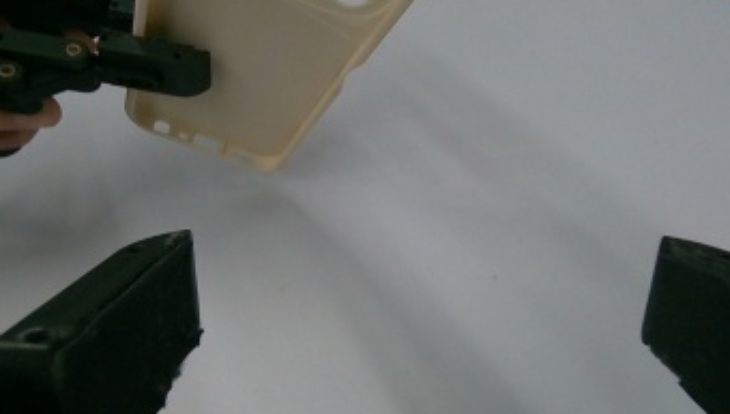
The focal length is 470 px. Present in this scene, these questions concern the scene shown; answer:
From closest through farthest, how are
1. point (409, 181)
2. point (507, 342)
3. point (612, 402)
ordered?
point (612, 402) → point (507, 342) → point (409, 181)

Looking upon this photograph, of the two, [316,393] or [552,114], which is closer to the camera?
[316,393]

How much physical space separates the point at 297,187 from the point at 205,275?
0.236 ft

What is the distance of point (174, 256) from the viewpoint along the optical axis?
0.08 meters

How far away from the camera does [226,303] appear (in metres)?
0.24

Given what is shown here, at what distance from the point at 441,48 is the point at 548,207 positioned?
14.7 cm

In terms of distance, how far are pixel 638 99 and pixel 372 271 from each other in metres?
0.18

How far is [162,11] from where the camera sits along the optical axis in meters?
0.18

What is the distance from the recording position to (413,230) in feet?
0.80

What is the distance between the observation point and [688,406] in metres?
0.17

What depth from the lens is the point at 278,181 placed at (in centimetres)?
28.6

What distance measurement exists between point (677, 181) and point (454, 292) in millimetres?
122

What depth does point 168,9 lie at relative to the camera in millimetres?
178

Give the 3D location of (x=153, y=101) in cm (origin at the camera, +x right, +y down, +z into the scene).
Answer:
(-9.9, -4.9, 21.9)

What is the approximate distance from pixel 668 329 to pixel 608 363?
121 millimetres

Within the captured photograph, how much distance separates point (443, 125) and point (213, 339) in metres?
0.17

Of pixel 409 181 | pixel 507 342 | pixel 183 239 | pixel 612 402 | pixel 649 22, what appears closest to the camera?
pixel 183 239

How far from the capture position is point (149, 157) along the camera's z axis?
33.0 centimetres

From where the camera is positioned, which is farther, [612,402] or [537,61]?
[537,61]

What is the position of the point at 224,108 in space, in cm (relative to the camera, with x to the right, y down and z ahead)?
(-6.5, -4.6, 21.8)

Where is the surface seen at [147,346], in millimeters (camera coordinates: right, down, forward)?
(-33, 21, 71)

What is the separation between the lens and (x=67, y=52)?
0.17 meters
